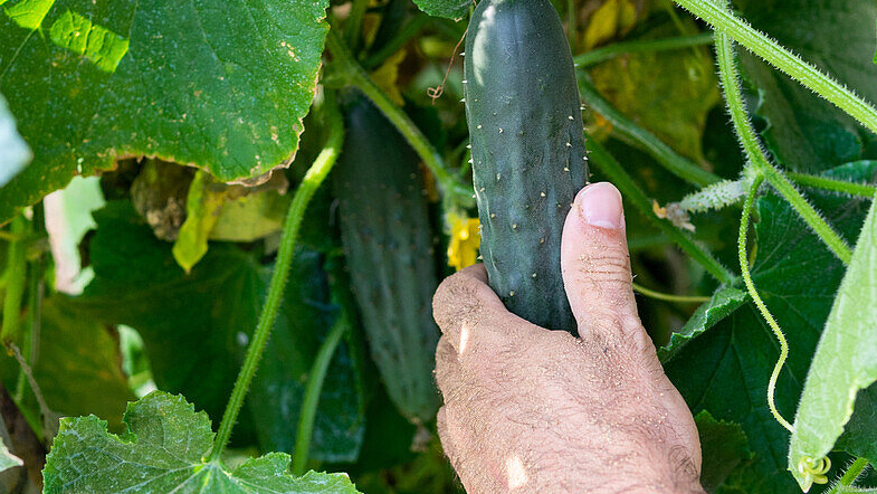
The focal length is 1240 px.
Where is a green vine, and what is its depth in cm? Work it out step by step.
Position in the image: (279, 271)
Edge pixels: (212, 458), (334, 101)
Size in the image = sqrt((334 - 212)^2 + (458 - 101)^2) = 377 px
Actual size ≈ 17.2 cm
Depth = focal length * actual size / size in the image = 1240 * 17.2 / 377 = 56.6 cm
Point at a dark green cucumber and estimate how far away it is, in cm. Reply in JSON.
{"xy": [524, 150], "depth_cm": 50.1}
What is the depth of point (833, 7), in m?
0.70
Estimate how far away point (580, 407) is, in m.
0.48
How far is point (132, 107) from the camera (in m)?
0.52
